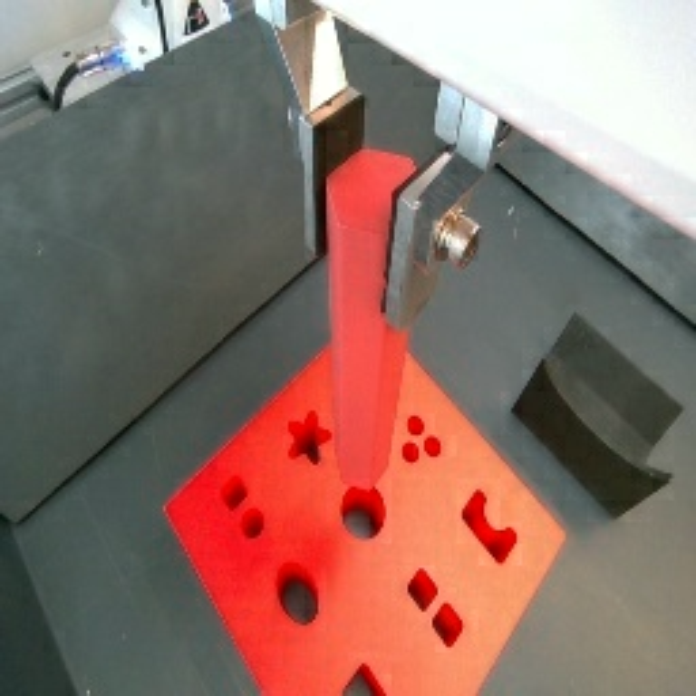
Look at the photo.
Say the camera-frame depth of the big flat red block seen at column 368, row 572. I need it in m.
approx. 0.317 meters
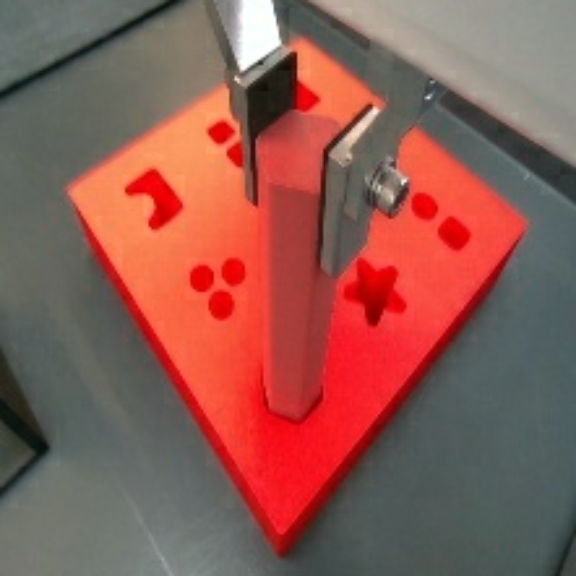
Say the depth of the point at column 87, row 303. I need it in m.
approx. 0.295 meters
